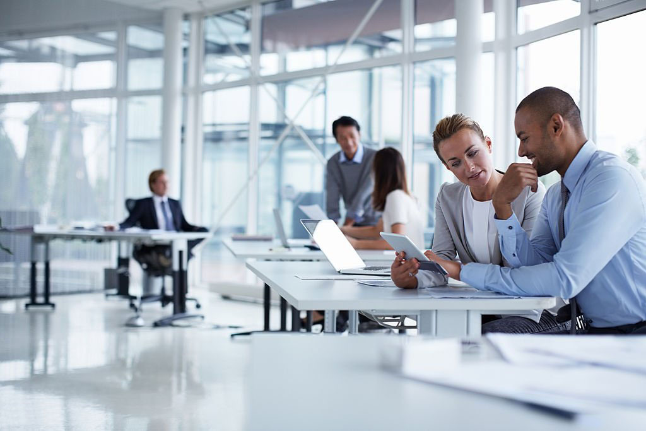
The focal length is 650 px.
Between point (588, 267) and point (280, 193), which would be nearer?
point (588, 267)

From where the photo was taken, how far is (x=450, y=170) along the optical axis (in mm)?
2400

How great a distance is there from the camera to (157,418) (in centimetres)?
310

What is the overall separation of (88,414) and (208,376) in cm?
91

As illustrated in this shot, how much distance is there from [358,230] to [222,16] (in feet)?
16.0

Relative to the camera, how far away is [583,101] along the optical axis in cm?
457

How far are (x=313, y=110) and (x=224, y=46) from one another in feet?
5.55

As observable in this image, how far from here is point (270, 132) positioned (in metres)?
7.64

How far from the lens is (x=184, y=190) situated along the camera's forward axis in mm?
8328

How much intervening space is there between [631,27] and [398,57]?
2.41 m

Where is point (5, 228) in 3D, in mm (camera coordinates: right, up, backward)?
(-3292, -131, -6785)

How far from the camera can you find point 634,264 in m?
1.81

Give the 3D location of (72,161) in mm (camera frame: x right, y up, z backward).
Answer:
(-3028, 649, -7926)

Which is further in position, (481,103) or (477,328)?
(481,103)

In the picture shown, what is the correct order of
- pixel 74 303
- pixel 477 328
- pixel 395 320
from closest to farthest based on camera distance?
pixel 477 328
pixel 395 320
pixel 74 303

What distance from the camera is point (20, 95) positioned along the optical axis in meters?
7.58

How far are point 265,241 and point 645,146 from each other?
2.69m

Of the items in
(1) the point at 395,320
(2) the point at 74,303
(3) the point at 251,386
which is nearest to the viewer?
(3) the point at 251,386

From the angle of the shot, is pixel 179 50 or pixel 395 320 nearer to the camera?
pixel 395 320

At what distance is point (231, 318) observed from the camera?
6203mm

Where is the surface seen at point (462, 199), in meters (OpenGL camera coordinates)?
(0.53, 0.06, -2.51)

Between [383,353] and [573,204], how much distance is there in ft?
4.20

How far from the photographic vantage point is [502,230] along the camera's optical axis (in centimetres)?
202
